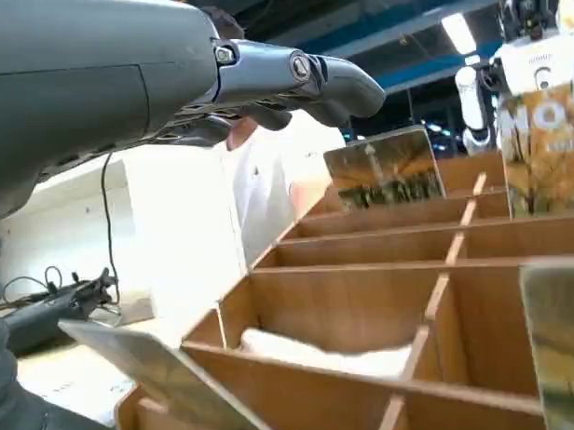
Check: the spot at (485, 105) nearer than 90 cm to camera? no
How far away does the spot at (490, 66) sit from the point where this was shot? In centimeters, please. Roughly 187.8 cm.
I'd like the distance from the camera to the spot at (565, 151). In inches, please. Somewhere near 5.0 in.
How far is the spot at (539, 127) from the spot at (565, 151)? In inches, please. It comes to 0.4 in.
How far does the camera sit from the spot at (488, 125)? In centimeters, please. Estimated at 189.8 cm.
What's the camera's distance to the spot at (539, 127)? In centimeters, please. Estimated at 13.0 cm.
